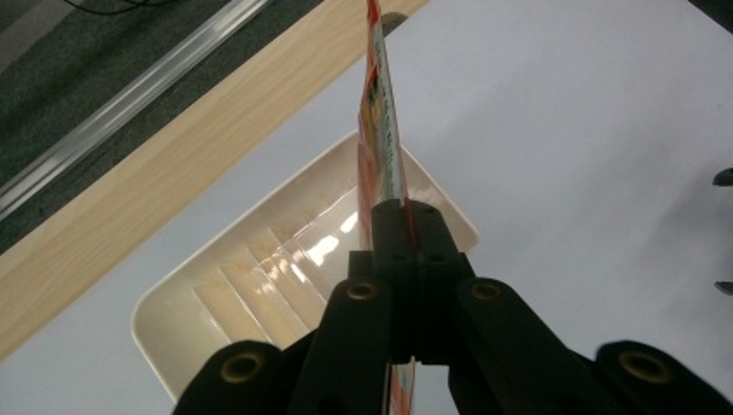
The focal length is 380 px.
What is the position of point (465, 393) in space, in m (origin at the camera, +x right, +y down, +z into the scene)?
(0.019, 0.035, 0.070)

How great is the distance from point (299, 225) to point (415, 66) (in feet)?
0.66

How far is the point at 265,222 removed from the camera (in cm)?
29.7

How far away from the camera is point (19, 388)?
1.106 ft

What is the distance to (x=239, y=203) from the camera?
1.202 feet

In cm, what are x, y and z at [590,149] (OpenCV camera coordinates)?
(22.2, -5.8, 37.1)

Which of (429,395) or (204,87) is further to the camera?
(204,87)

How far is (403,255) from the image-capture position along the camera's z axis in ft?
0.28

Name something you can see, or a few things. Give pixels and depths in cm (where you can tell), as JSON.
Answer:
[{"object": "bag", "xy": [381, 147]}, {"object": "tray", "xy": [172, 303], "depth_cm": 29.0}]

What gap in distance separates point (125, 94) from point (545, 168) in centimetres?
118.5

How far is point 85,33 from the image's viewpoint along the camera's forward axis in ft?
3.78

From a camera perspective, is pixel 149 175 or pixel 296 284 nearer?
pixel 296 284

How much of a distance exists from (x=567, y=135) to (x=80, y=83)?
134.3cm

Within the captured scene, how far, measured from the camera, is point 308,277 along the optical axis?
1.140 feet

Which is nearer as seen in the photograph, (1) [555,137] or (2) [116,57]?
(1) [555,137]

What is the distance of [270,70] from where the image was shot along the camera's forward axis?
16.26 inches

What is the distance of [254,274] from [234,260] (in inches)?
1.69

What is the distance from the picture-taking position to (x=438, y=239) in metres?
0.09
